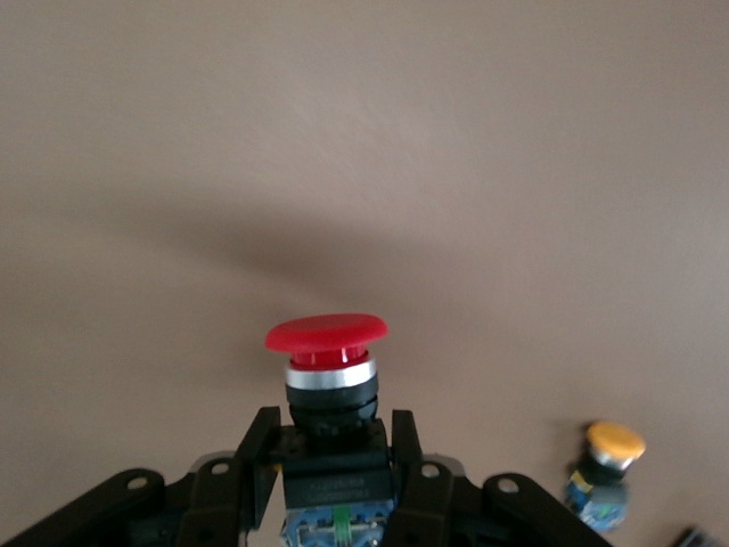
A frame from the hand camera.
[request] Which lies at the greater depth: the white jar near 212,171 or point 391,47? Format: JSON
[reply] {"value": null}
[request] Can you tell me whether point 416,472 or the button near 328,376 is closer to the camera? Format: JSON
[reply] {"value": "point 416,472"}
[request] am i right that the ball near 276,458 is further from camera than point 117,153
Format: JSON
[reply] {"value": null}
